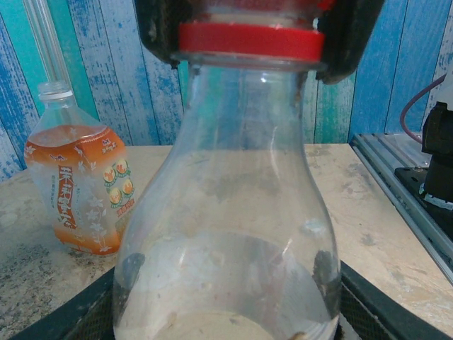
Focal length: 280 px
Query: Is the wider orange-labelled bottle at (78, 184) small enough across to fit a 0.069 m opening?
Result: No.
Query: How much does the wider orange-labelled bottle at (78, 184) measure along its longest side?
Result: 0.195 m.
Query: Calculate the distance from the metal rail at (403, 191) to the wider orange-labelled bottle at (78, 184).
Result: 0.450 m.
Query: Of the wider orange-labelled bottle at (78, 184) and the metal rail at (403, 191), which is a longer way from the camera?
Result: The metal rail.
